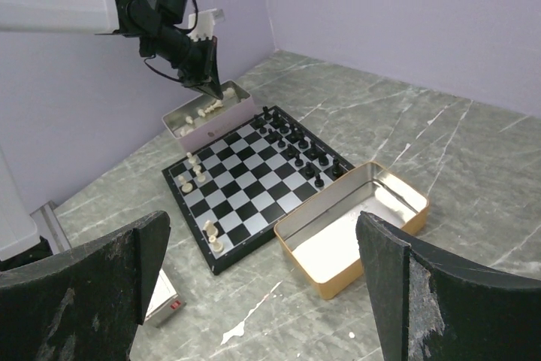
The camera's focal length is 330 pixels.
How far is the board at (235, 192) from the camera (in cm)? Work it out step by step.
Actual size ≈ 27.7 cm
Edges: (188, 223), (318, 139)
Apparent size = √((318 - 188)² + (223 - 139)²) = 155 px
Depth = focal length × actual size / apparent size = 330 × 27.7 / 155 = 59.0 cm
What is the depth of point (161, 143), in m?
0.76
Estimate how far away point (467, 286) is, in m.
0.06
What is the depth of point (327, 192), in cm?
49.1
